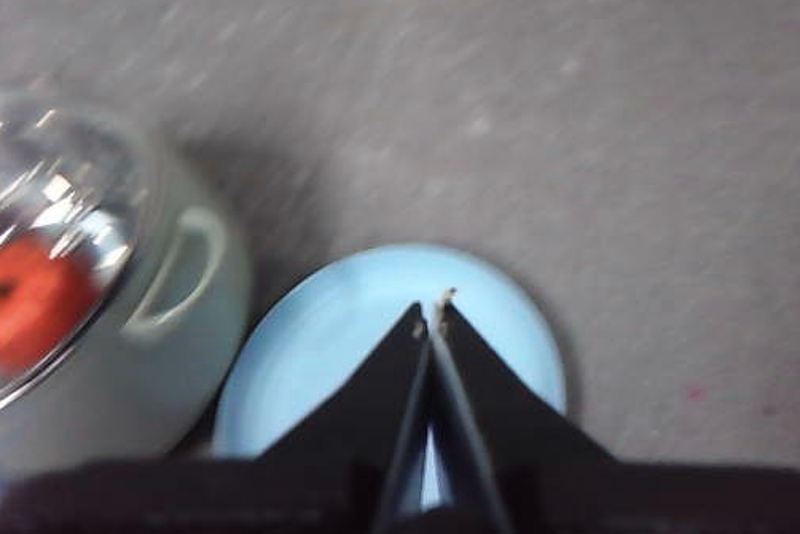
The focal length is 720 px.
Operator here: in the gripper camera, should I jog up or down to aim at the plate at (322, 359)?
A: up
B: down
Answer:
B
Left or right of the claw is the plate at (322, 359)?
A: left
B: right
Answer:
A
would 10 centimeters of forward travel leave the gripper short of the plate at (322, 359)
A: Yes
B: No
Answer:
A
